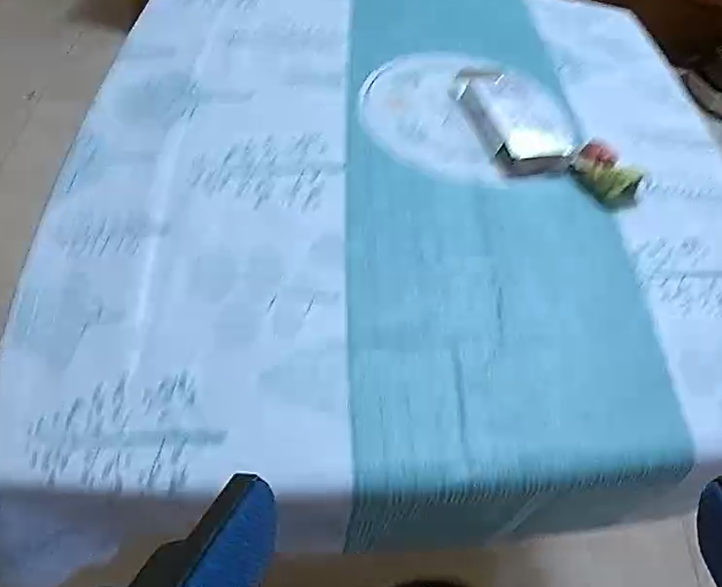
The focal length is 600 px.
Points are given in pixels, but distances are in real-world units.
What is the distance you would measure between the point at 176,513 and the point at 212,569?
26.6 cm

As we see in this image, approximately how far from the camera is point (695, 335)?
40.8cm

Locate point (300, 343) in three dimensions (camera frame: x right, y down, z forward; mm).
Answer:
(-39, 31, 379)

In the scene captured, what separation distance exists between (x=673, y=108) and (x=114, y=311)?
0.608 m

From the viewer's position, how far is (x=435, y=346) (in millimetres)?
386

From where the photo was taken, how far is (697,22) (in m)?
1.828

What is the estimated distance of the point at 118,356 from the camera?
0.363 metres

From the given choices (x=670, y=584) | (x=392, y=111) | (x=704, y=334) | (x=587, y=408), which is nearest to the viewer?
(x=587, y=408)

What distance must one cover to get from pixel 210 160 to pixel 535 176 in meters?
0.274

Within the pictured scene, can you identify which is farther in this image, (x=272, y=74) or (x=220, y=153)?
(x=272, y=74)

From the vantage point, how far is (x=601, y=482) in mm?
344

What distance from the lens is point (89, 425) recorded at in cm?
33.4

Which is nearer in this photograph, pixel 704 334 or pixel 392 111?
pixel 704 334

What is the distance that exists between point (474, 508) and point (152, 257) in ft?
0.910

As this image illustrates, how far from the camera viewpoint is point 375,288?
0.410 m

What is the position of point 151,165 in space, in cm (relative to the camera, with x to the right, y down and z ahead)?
(-17.5, -10.4, 46.6)

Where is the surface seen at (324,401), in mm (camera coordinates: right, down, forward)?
(-23, 64, 356)

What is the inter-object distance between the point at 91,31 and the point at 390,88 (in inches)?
68.56

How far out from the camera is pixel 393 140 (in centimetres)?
50.4

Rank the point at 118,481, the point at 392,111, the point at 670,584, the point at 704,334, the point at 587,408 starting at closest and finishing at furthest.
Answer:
the point at 118,481 → the point at 587,408 → the point at 704,334 → the point at 392,111 → the point at 670,584

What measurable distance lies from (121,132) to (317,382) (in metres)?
0.298

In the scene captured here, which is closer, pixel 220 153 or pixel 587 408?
pixel 587 408

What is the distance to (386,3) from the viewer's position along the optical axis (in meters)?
0.660
